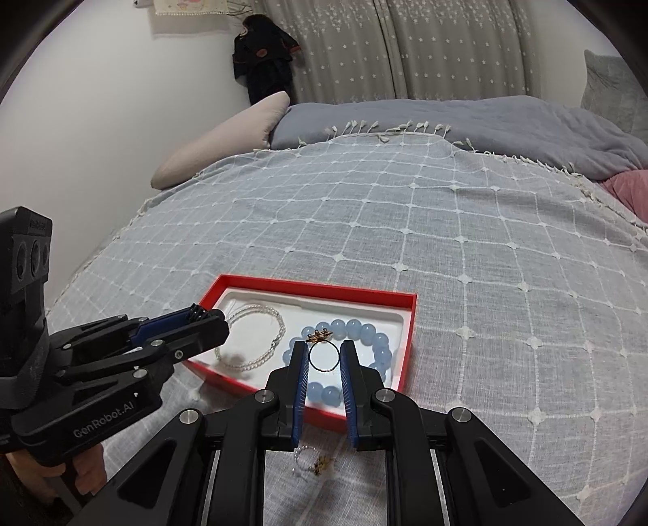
I need to know: is point x=189, y=375 over 10 centimeters from the camera? (Y/N)
Y
ok so the pale grey-blue throw located at x=465, y=251 and point x=291, y=242, which one is further away from the camera in this shot
point x=291, y=242
what is distance between the pale grey-blue throw located at x=465, y=251 and point x=189, y=375
33.2 centimeters
Is point x=431, y=285 located more distant from the camera compared to point x=376, y=134? (Y/N)
N
